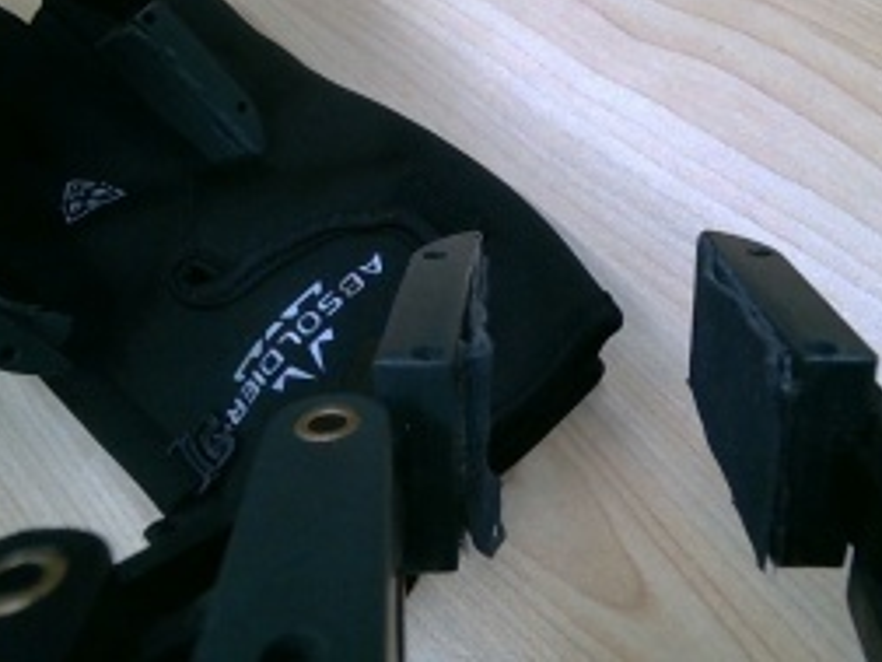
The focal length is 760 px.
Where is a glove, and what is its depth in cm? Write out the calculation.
Pixel: (215, 267)
Edges: (53, 387), (348, 92)
Size in pixels = √((348 − 53)² + (387 − 92)²) = 417 px
True size ≈ 10.0 cm
Depth = focal length × true size ÷ size in pixels = 760 × 10.0 ÷ 417 = 18.2 cm
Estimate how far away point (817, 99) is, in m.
0.20
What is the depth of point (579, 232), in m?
0.19
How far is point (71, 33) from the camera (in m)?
0.21
